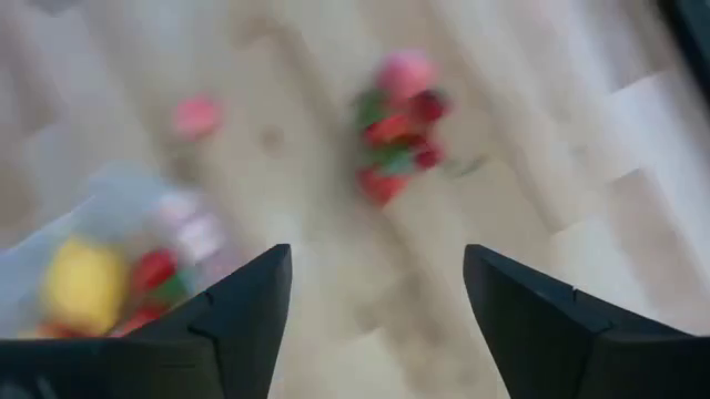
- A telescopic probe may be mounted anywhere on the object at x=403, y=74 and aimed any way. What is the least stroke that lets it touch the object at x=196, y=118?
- About 11.2 cm
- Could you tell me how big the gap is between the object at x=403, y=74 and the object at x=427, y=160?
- About 3.5 cm
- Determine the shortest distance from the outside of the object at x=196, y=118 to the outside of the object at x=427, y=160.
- About 13.7 cm
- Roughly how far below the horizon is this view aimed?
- About 88 degrees
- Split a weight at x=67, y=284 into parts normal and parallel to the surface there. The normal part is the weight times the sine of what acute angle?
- About 81 degrees
